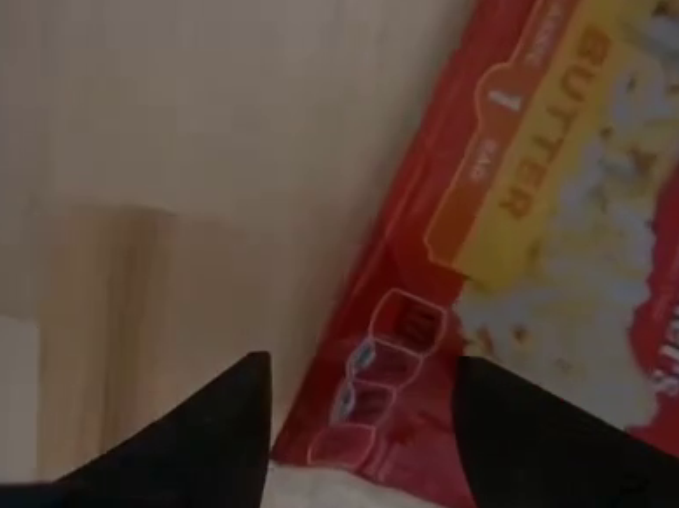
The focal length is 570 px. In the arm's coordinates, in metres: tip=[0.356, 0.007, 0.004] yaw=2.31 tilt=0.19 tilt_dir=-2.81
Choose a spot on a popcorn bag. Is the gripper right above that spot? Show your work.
Popcorn bag: at (620, 247)
Spot straight below the gripper: (363, 364)
Gap right in the image ≈ 0.051 m
Gap up in the image ≈ 0.025 m
Image right, in the arm's axes = (cos(yaw), sin(yaw)) = (cos(2.31), sin(2.31)) = (-0.674, 0.739)
Image up, in the arm's axes = (-sin(yaw), cos(yaw)) = (-0.739, -0.674)
Move = gap right × image right + gap up × image up = 0.051 × (-0.674, 0.739) + 0.025 × (-0.739, -0.674) = (-0.053, 0.021) m
New position = tip + move = (0.356, 0.007) + (-0.053, 0.021) = (0.303, 0.028) m
Length of the move = √((-0.053)² + 0.021²) = 0.057 m
Lined up (within 0.02 m)? 0.057 ≥ 0.02, so no
